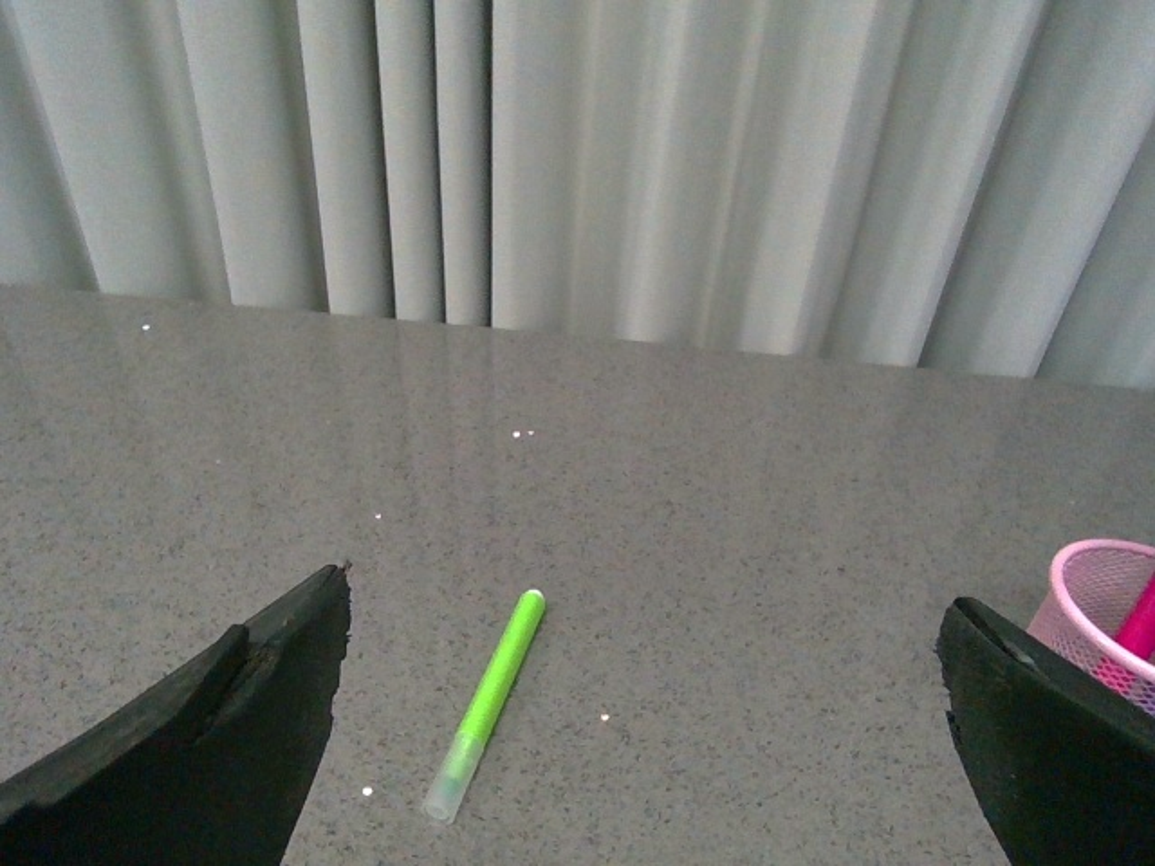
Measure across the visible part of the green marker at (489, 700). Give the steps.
Physical span ≈ 12.9 cm
Edges: (435, 818), (539, 592)
Span in pixels = √((539 - 435)² + (818 - 592)²) = 249 px
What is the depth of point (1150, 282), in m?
0.644
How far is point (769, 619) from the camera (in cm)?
41.3
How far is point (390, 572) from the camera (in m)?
0.431
